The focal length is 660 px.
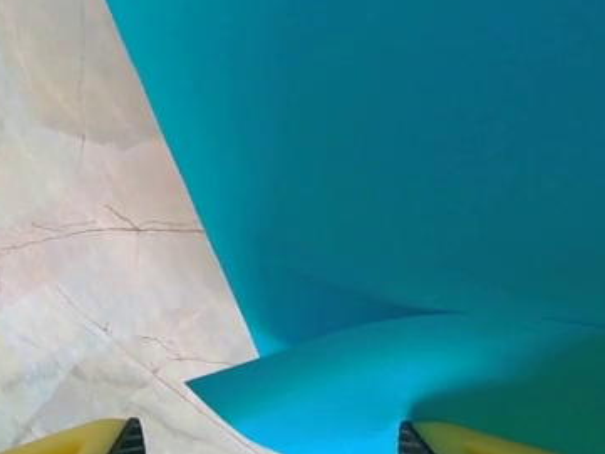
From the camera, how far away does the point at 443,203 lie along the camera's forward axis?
7.0 centimetres

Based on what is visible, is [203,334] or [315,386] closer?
[315,386]

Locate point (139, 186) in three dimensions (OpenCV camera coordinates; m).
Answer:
(-0.026, -0.006, 0.103)

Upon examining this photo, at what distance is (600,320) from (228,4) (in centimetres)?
5.1

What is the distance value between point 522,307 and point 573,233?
11 millimetres

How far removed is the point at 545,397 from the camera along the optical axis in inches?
2.97

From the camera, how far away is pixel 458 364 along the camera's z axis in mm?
81

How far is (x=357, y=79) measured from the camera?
68 mm

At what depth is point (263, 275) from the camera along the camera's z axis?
9.5 centimetres

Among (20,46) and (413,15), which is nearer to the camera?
(413,15)

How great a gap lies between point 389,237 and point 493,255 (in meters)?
0.012

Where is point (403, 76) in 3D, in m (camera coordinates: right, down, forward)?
(0.010, -0.015, 0.065)

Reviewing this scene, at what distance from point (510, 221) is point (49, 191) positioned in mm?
89

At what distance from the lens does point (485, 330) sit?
0.076 meters

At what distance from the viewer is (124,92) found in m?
0.092

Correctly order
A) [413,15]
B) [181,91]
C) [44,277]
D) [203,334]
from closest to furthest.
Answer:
1. [413,15]
2. [181,91]
3. [203,334]
4. [44,277]

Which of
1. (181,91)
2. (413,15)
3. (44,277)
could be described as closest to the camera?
(413,15)

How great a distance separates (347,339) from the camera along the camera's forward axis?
3.51 inches

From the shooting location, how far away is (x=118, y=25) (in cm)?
8.6

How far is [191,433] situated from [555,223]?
0.100 metres

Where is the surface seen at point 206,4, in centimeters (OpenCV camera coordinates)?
(-1.1, -2.6, 7.4)

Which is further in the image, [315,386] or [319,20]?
[315,386]
